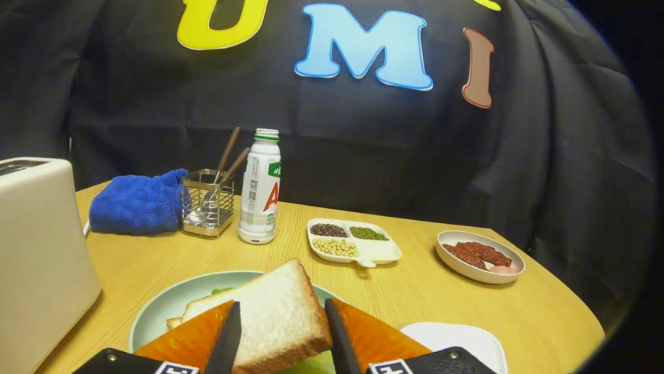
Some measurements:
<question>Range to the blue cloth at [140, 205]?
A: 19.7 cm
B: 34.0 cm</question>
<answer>B</answer>
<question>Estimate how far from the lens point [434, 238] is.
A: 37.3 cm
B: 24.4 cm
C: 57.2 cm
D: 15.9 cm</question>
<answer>C</answer>
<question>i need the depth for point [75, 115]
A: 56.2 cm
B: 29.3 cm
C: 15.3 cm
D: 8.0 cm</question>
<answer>A</answer>
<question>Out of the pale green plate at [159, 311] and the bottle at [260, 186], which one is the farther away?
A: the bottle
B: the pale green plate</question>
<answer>A</answer>
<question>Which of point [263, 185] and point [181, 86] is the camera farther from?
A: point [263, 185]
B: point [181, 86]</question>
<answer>B</answer>
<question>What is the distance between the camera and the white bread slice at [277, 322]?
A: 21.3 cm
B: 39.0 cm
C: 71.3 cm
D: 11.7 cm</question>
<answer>D</answer>
